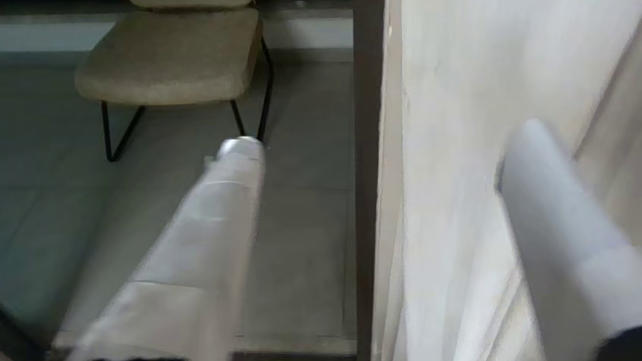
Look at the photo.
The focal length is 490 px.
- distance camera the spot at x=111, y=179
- Approximately 2.00 metres
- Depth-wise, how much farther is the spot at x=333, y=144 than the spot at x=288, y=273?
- Approximately 0.38 metres
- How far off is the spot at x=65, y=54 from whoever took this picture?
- Approximately 2.53 metres
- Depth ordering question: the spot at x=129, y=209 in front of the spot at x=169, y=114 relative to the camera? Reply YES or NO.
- YES
